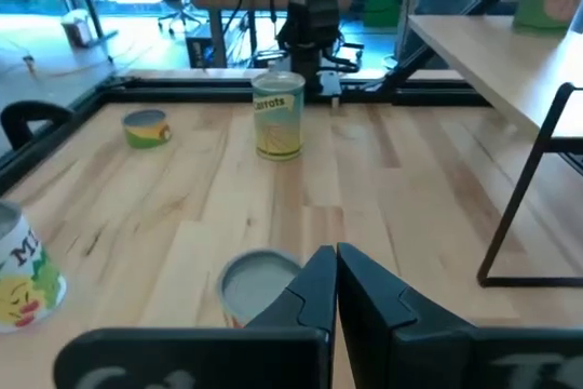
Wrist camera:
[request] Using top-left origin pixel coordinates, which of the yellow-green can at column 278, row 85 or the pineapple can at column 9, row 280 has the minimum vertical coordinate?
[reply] the yellow-green can
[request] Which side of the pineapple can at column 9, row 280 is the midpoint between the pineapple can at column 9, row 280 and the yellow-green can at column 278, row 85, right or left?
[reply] right
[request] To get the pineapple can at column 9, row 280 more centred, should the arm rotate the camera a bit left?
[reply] yes
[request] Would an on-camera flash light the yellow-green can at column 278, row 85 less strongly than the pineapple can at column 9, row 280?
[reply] yes
